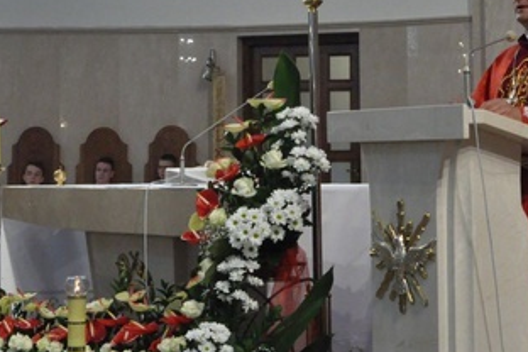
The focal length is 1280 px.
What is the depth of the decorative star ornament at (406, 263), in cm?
358.0
